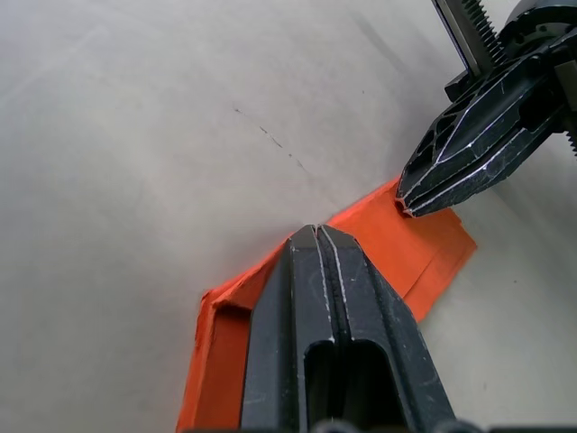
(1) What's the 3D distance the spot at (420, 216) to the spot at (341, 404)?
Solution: Roughly 9.1 centimetres.
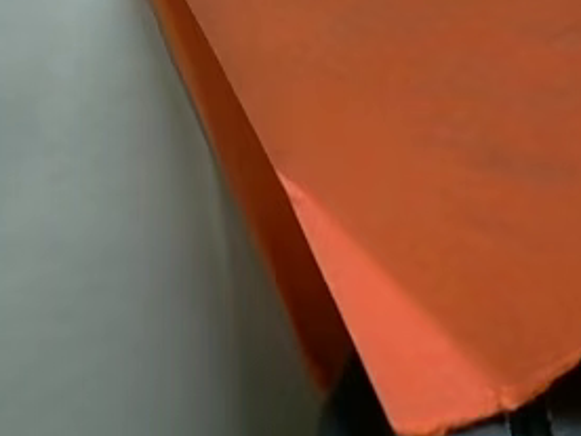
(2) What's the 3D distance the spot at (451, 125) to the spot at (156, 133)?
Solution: Roughly 4.1 centimetres.
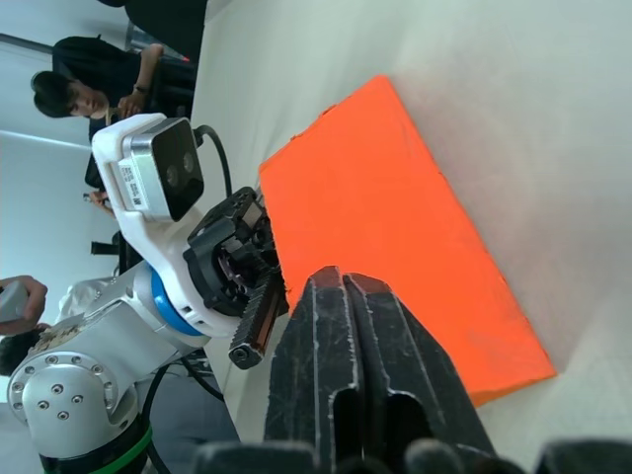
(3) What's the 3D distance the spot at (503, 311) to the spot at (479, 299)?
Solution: Roughly 0.8 centimetres.
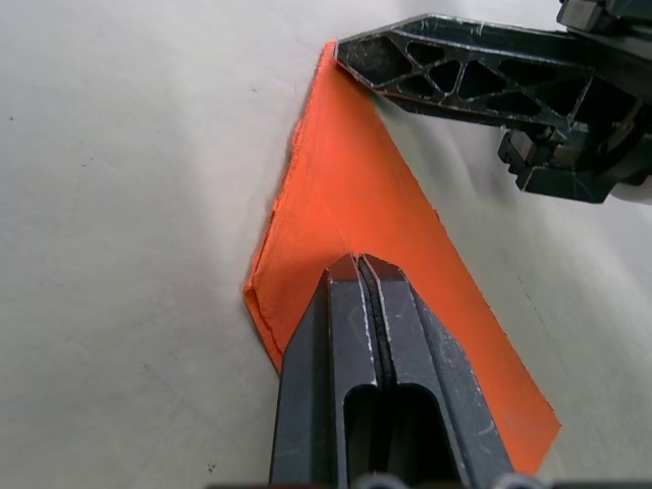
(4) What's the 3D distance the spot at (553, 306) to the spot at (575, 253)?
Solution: Roughly 3.7 centimetres.
